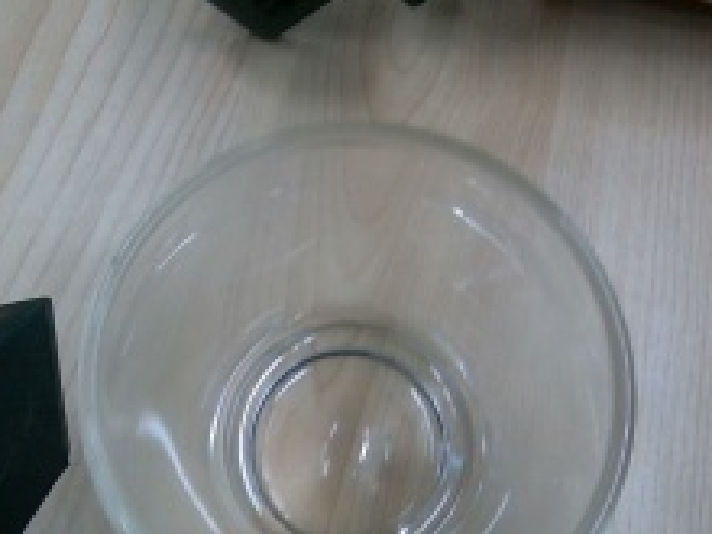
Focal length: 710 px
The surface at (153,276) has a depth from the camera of 7.2 in.
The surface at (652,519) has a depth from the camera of 6.5 in.
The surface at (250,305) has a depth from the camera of 7.2 in.
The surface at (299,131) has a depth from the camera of 8.0 in.
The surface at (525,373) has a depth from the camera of 7.0 in.
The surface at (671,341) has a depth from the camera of 7.2 in.
